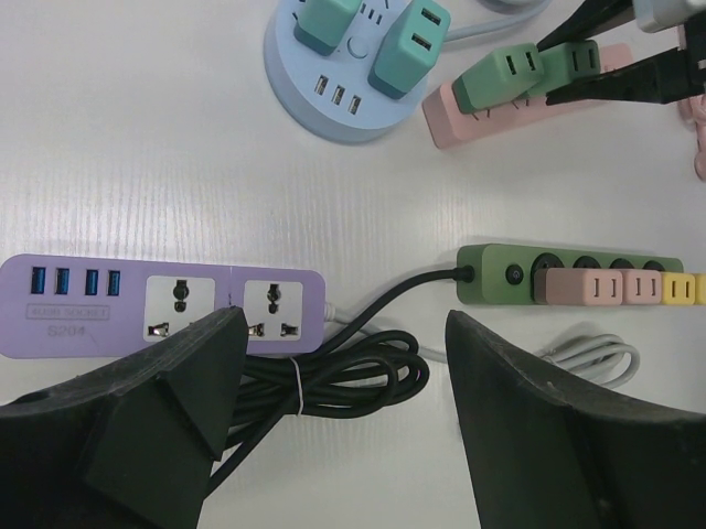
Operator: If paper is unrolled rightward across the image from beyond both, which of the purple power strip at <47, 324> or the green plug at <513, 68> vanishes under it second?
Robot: the green plug
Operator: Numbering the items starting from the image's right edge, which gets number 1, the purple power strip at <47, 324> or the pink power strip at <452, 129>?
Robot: the pink power strip
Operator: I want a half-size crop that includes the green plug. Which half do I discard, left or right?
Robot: left
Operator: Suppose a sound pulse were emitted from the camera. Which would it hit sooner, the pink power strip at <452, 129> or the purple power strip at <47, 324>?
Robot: the purple power strip
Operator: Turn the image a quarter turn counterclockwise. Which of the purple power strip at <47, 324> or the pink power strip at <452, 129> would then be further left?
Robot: the pink power strip
